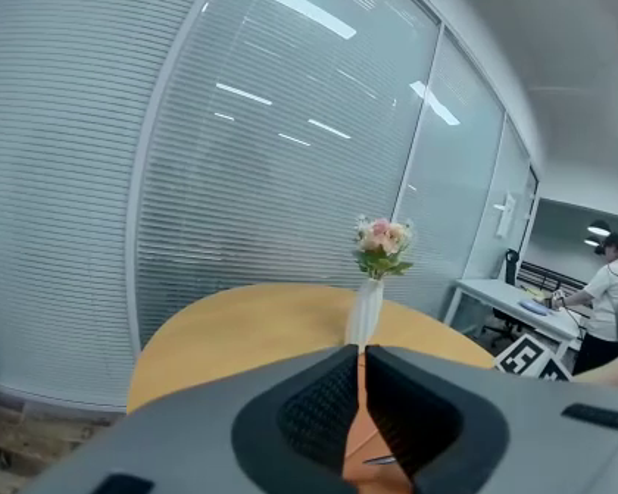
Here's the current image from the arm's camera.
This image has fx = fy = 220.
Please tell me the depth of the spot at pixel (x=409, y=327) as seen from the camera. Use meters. 0.730 meters
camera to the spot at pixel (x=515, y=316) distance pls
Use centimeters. 107.5 centimeters
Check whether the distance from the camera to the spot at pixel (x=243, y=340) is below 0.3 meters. no
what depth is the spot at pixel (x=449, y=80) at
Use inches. 38.0 inches
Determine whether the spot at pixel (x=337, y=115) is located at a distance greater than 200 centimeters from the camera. no
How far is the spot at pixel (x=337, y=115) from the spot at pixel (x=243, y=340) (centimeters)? 86.9 centimeters
